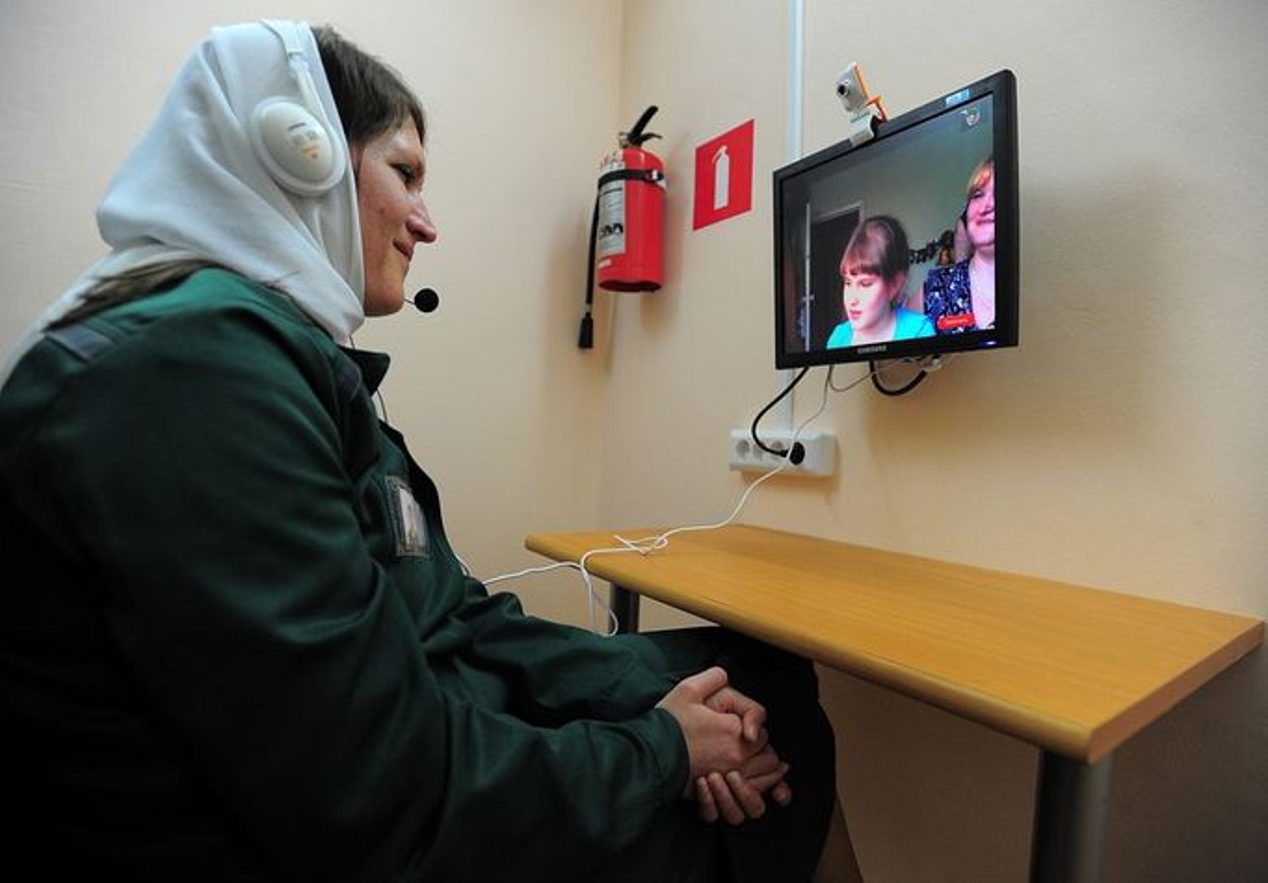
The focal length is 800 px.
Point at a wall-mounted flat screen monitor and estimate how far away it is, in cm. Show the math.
Position in the image: (904, 235)
Edges: (792, 365), (1016, 90)
Apparent size = sqrt((1016 - 792)**2 + (365 - 90)**2) = 355 px
Real size ~ 44.7 cm
Distance = focal length * real size / apparent size = 800 * 44.7 / 355 = 100.7 cm
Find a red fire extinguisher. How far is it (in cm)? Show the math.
Position in the image: (627, 222)
Edges: (588, 348), (647, 108)
Apparent size = sqrt((647 - 588)**2 + (348 - 108)**2) = 247 px
Real size ~ 49.4 cm
Distance = focal length * real size / apparent size = 800 * 49.4 / 247 = 160.0 cm
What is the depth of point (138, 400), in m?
0.49
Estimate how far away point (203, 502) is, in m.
0.49
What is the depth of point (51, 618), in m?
0.51
